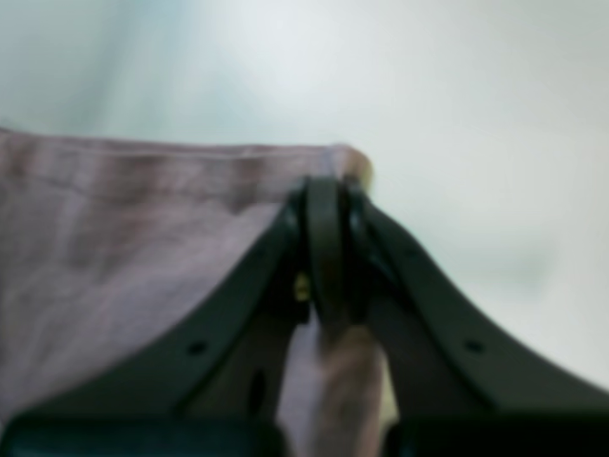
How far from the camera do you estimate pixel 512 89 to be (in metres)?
0.10

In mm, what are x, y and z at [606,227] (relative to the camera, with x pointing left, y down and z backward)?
(-89, 0, -94)

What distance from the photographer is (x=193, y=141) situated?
0.413 ft

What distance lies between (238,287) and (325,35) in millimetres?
86

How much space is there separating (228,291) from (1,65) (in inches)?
5.72

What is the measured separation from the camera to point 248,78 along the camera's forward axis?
0.12 metres

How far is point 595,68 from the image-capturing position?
9.2cm

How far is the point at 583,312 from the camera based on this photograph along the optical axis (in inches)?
3.80

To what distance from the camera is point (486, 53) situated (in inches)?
3.91

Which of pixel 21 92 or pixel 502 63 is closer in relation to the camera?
pixel 502 63

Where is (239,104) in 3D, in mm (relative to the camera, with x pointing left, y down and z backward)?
(22, -42, -121)

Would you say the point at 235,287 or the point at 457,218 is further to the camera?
the point at 457,218

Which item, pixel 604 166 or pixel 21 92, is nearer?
pixel 604 166

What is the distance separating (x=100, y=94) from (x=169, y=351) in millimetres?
114

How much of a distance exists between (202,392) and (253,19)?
0.11 metres

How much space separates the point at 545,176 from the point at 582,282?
0.03 metres

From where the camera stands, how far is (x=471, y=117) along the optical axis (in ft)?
0.34

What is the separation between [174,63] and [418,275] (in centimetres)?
11.0

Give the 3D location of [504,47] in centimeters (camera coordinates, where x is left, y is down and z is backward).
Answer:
(-6.0, -5.4, -9.8)

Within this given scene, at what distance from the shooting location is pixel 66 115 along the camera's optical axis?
13.7cm

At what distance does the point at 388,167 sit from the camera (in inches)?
4.32
